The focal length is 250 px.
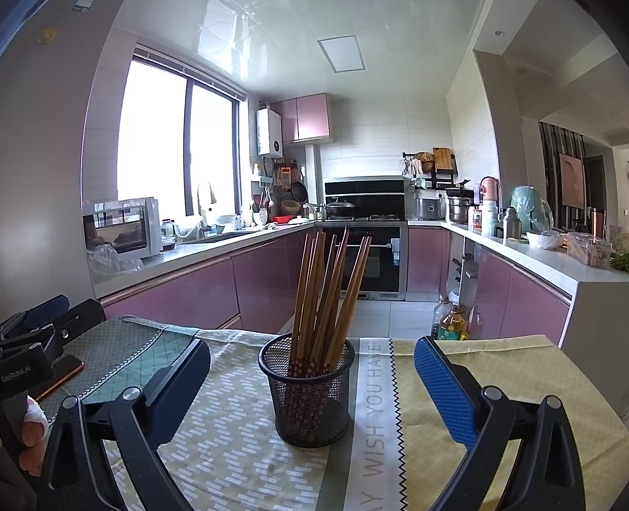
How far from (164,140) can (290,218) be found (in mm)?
1500

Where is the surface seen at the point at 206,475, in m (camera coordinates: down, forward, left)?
(0.206, 0.153, 0.102)

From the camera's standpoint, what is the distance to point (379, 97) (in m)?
2.545

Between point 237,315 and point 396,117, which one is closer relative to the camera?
point 237,315

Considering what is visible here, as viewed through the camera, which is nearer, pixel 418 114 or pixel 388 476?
pixel 388 476

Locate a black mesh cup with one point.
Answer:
(309,394)

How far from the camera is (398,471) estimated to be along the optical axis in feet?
0.513

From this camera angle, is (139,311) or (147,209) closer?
(139,311)

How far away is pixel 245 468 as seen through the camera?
169 millimetres

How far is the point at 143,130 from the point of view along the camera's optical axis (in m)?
1.237

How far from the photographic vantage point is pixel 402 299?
95.13 inches

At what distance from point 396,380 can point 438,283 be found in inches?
90.26

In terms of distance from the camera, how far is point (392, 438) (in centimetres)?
20.0

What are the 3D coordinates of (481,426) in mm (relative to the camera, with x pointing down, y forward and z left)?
(50, 50, -51)

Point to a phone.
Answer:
(63, 375)

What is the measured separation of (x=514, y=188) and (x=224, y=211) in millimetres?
2472

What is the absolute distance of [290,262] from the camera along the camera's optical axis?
78.14 inches

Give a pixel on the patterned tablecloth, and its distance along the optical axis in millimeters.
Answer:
(235, 452), 190 millimeters

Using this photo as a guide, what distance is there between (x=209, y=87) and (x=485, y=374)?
2.576 meters

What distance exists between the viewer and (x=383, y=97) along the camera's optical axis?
2.534m
